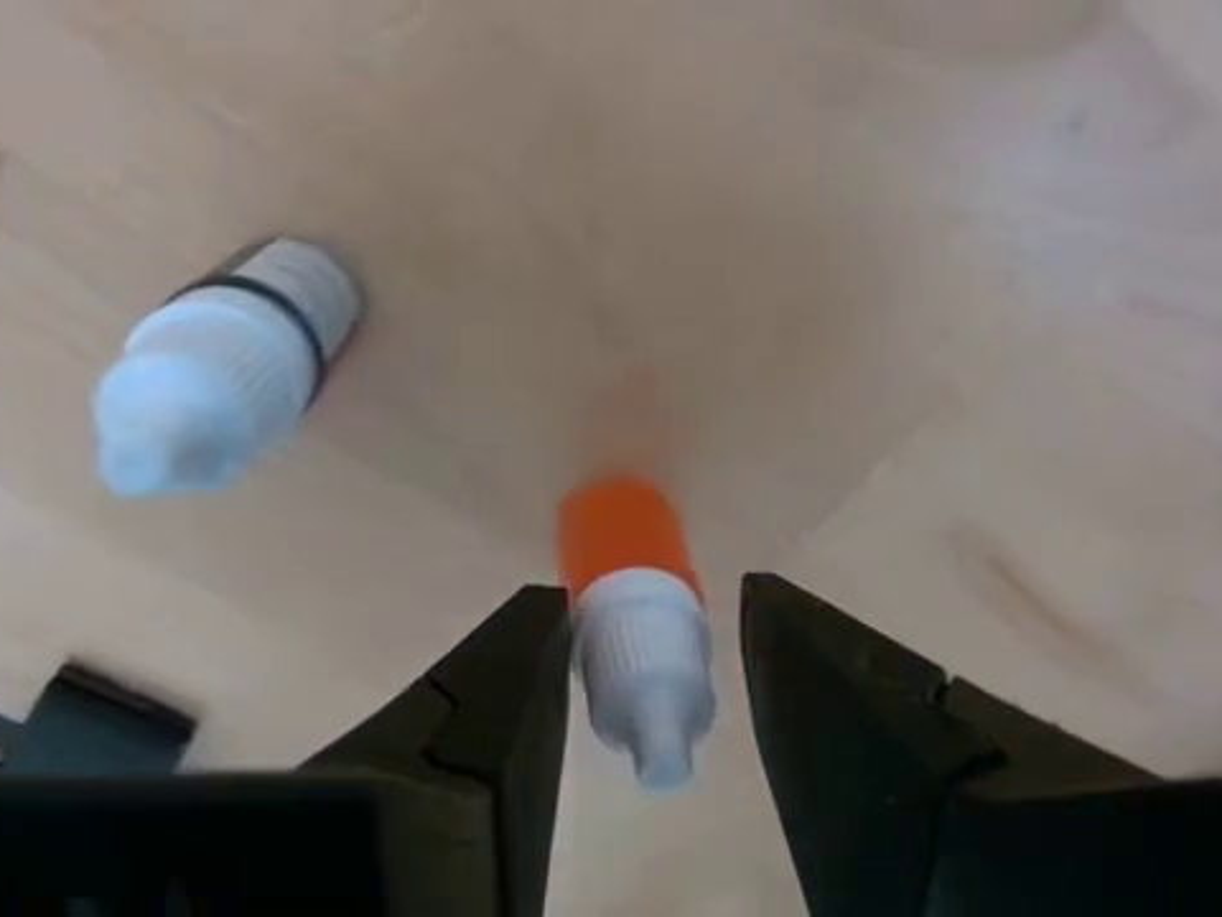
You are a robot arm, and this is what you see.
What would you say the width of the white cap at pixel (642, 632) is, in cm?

1.4 cm

